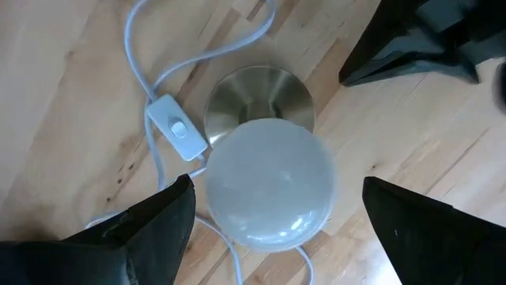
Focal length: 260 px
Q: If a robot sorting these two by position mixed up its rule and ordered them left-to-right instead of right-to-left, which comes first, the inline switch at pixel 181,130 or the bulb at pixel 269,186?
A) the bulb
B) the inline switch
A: B
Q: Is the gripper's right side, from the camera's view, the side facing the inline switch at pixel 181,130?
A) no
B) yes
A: A
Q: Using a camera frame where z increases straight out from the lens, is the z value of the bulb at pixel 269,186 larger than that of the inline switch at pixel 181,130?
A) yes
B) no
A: B
